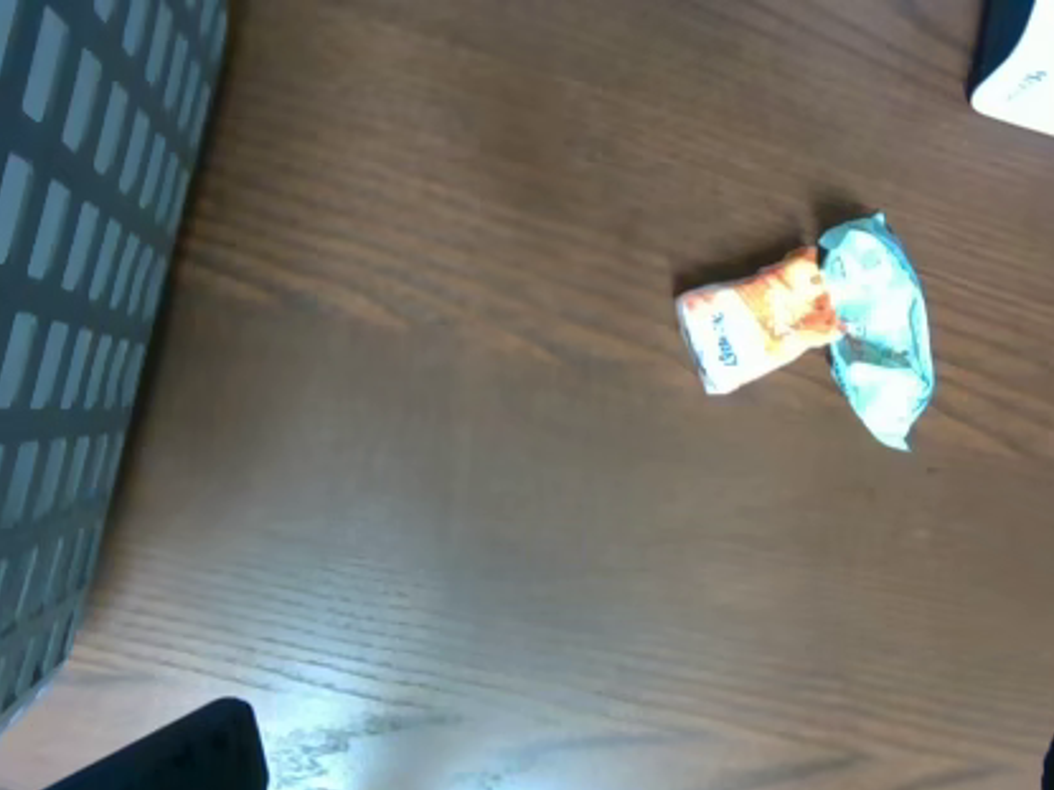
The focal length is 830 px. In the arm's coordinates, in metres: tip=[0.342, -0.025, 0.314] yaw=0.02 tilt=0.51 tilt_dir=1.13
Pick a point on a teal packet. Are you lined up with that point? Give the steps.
Teal packet: at (882, 351)
Where the gripper would land: (488, 525)
Gap right in the image ≈ 0.190 m
Gap up in the image ≈ 0.088 m
Image right, in the arm's axes = (cos(yaw), sin(yaw)) = (cos(0.02), sin(0.02)) = (1.000, 0.020)
Image up, in the arm's axes = (-sin(yaw), cos(yaw)) = (-0.020, 1.000)
Move = gap right · image right + gap up · image up = 0.190 · (1.000, 0.020) + 0.088 · (-0.020, 1.000) = (0.188, 0.092) m
Target = tip + move = (0.342, -0.025) + (0.188, 0.092) = (0.530, 0.067) m
Length of the move = √(0.188² + 0.092²) = 0.209 m
Lined up (within 0.02 m)? 0.209 ≥ 0.02, so no
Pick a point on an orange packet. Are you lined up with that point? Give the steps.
Orange packet: at (758, 318)
Where the gripper would land: (488, 525)
Gap right in the image ≈ 0.124 m
Gap up in the image ≈ 0.102 m
Image right, in the arm's axes = (cos(yaw), sin(yaw)) = (cos(0.02), sin(0.02)) = (1.000, 0.020)
Image up, in the arm's axes = (-sin(yaw), cos(yaw)) = (-0.020, 1.000)
Move = gap right · image right + gap up · image up = 0.124 · (1.000, 0.020) + 0.102 · (-0.020, 1.000) = (0.122, 0.104) m
Target = tip + move = (0.342, -0.025) + (0.122, 0.104) = (0.464, 0.079) m
Length of the move = √(0.122² + 0.104²) = 0.160 m
Lined up (within 0.02 m)? 0.160 ≥ 0.02, so no
